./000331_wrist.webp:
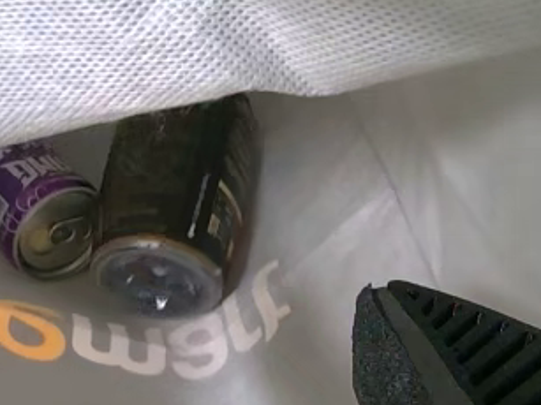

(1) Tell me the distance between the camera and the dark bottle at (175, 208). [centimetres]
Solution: The camera is 30.2 cm from the dark bottle at (175, 208).
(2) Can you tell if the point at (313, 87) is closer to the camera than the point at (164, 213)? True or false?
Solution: True
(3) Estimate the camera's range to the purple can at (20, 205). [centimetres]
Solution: About 31.3 cm.
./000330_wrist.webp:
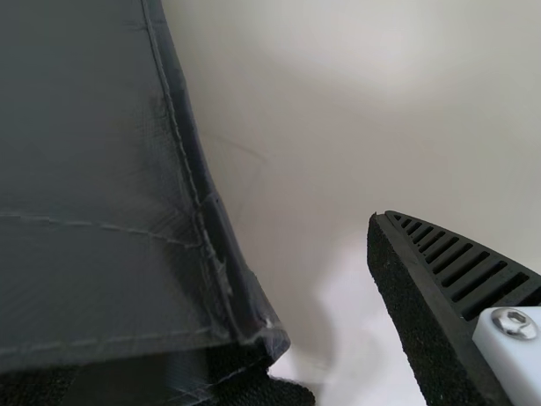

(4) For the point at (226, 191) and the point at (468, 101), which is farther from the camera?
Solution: I think the point at (226, 191).
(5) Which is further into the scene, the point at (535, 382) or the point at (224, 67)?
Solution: That would be the point at (224, 67).
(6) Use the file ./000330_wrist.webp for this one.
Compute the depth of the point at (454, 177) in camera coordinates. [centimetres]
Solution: Estimated at 14.1 cm.
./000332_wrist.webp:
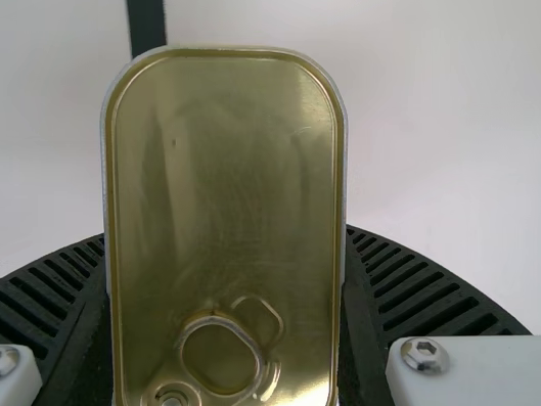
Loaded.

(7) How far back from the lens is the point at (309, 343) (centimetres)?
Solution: Close to 9.0 cm.
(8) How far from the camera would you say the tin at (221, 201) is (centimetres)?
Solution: About 8.8 cm from the camera.
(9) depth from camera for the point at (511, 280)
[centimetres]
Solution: Around 22.9 cm.
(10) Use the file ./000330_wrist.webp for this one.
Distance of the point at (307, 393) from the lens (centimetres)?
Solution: Looks like 15.1 cm.
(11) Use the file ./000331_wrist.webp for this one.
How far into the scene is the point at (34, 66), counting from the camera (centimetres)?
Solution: Close to 11.3 cm.
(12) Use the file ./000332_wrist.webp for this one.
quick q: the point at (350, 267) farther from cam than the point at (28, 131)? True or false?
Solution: False
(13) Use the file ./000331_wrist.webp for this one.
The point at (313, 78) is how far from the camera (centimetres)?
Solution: Close to 11.4 cm.
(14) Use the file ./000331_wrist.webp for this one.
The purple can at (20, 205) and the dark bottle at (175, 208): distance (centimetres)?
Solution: Just about 7.6 cm.
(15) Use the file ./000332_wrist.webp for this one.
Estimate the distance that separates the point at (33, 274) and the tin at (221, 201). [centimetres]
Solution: Close to 4.7 cm.
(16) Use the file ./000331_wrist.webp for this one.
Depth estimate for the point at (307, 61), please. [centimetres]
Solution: The point at (307, 61) sits about 11.2 cm away.
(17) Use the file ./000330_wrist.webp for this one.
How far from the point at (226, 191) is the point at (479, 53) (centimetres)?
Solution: About 13.4 cm.
